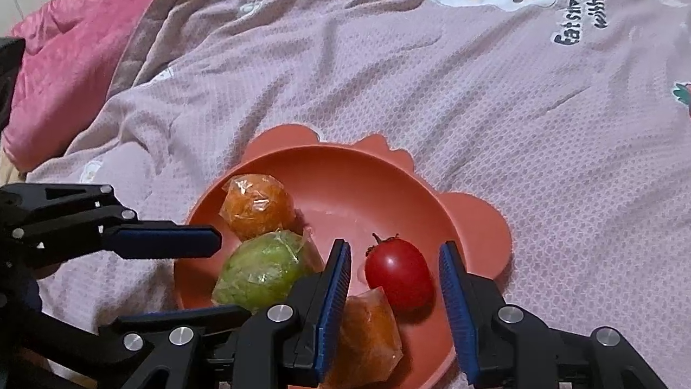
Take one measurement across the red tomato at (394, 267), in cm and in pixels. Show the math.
Real size ≈ 3.5 cm
Endpoints: (372, 246), (429, 302)
Size in the image = √((429 - 372)² + (302 - 246)²) = 80 px
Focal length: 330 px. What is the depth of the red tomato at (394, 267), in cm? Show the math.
Depth = focal length × real size / size in the image = 330 × 3.5 / 80 = 14.4 cm
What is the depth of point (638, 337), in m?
0.103
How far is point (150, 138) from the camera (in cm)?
22.9
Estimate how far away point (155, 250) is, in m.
0.124
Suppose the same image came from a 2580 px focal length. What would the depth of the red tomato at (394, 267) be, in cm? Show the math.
Depth = focal length × real size / size in the image = 2580 × 3.5 / 80 = 112.9 cm
